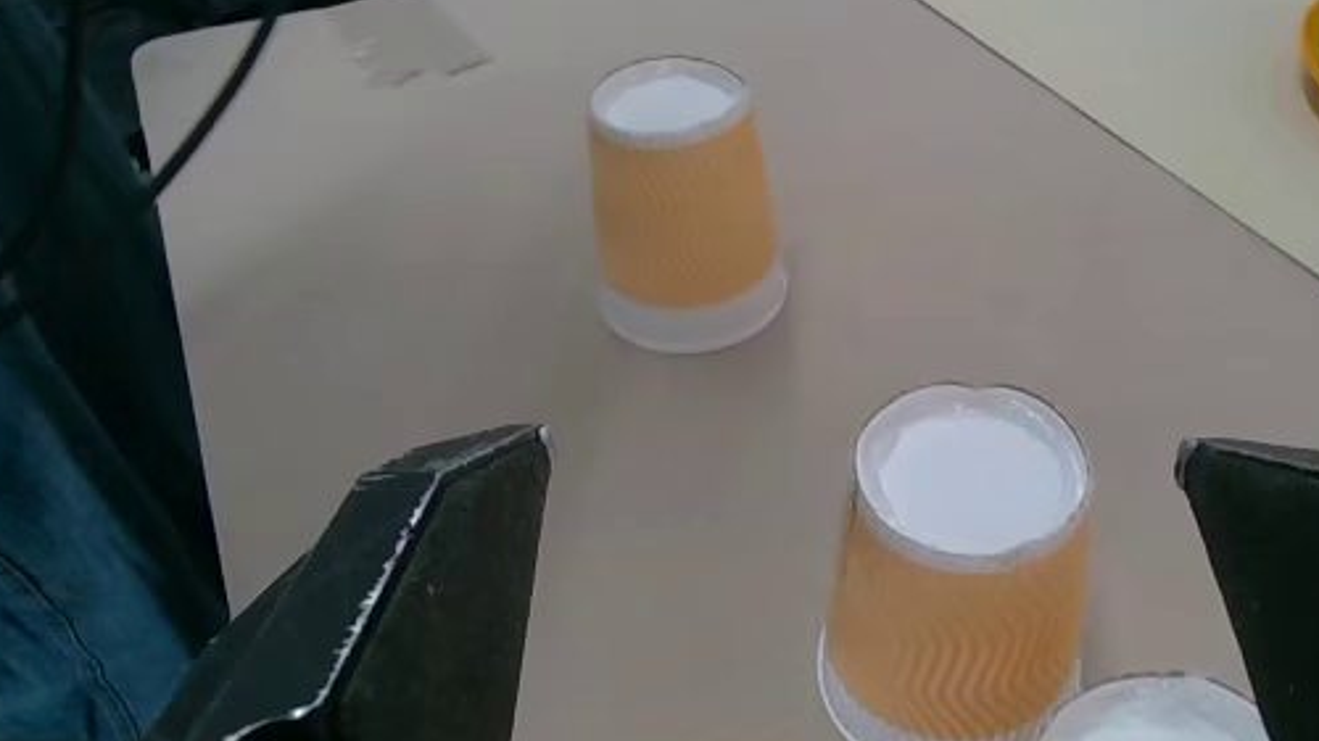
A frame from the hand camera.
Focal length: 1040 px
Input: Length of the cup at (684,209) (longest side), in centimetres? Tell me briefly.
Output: I'd guess 10.3cm.
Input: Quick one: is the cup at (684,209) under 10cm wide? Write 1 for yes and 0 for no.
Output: 1
